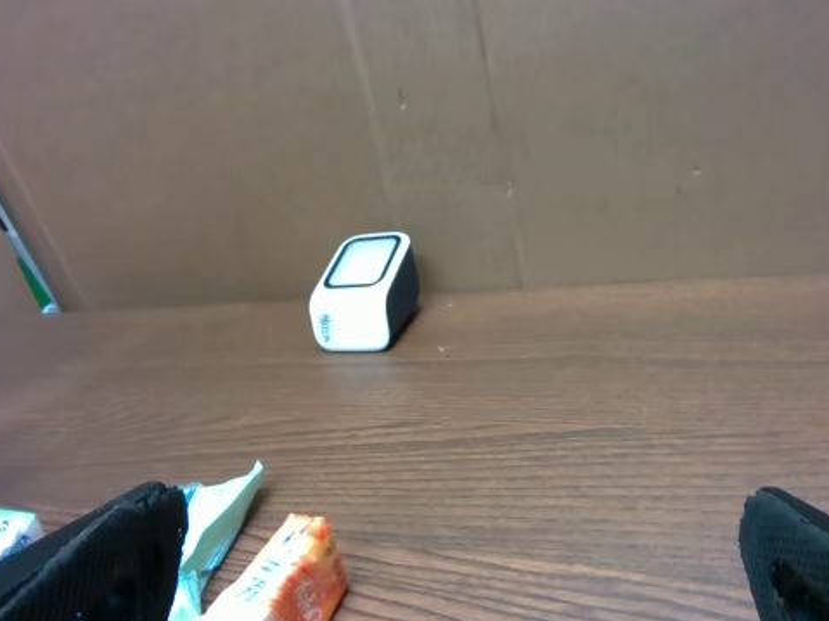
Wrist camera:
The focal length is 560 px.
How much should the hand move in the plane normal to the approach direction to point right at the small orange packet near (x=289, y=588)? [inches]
That's 3.5 in to the left and 6.4 in down.
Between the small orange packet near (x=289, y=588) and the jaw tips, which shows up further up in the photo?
The jaw tips are further up in the photo.
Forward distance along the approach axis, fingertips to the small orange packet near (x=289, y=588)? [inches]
Approximately 4.5 in.
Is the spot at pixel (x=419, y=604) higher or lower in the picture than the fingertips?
In the picture, the spot at pixel (x=419, y=604) appears lower than the fingertips.
